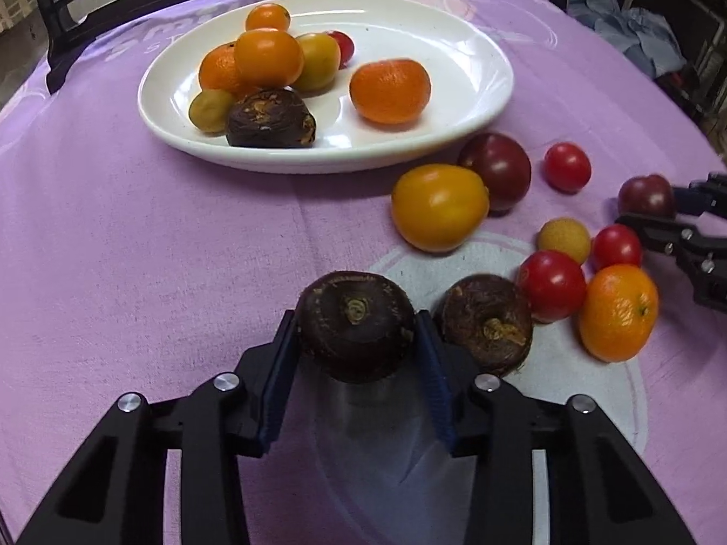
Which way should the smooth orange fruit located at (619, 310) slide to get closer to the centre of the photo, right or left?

left

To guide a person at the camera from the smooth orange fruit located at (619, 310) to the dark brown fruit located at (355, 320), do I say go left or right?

left

